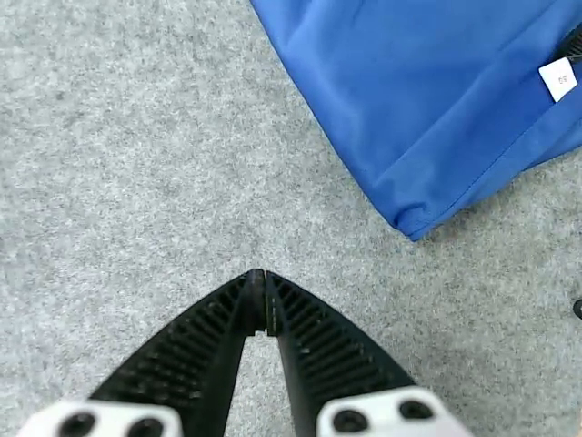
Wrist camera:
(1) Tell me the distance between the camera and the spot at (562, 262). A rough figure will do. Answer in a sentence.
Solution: The distance between the camera and the spot at (562, 262) comes out to 8 inches.
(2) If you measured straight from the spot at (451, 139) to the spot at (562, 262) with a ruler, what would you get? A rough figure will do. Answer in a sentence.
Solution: The spot at (451, 139) and the spot at (562, 262) are 3 inches apart.
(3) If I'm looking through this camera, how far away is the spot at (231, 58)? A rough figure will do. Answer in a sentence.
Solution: The camera is separated from the spot at (231, 58) by 9 inches.
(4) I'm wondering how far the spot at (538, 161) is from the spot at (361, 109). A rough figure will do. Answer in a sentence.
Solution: In the real scene, the spot at (361, 109) and the spot at (538, 161) are separated by 4 inches, point to point.
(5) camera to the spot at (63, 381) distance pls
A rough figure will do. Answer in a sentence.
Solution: The distance between the camera and the spot at (63, 381) comes out to 9 inches.
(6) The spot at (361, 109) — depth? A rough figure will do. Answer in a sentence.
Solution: Measured from the camera, the spot at (361, 109) is 8 inches away.
